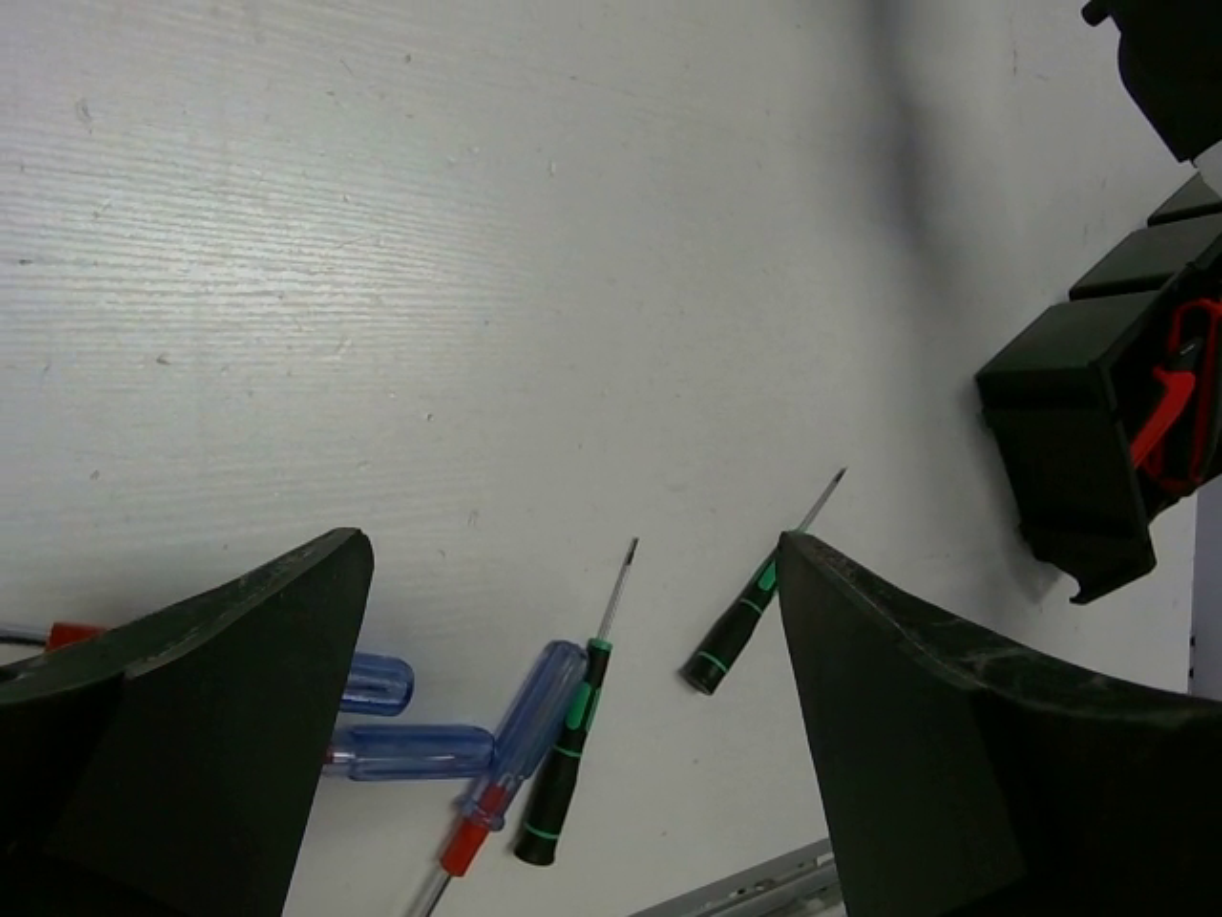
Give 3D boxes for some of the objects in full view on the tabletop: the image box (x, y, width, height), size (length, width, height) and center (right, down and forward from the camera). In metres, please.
1. black green precision screwdriver: [514, 537, 124, 330]; [0.143, 0.016, 0.015]; [-0.014, 0.106, 0.332] m

